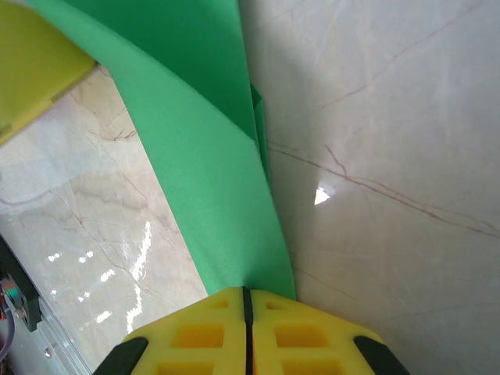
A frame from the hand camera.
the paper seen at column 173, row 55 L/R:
Left
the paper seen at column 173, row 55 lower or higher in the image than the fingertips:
Higher
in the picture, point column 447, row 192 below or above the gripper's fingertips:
Above
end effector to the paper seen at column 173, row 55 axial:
0.3 in
